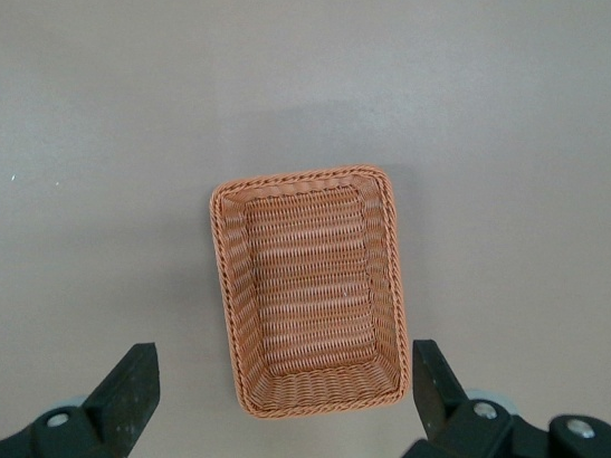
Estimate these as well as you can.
(1) Hey, how wide's the basket (cm)?
Solution: 24.1
(2) What distance is the basket from the camera at (cm)?
Solution: 64.2
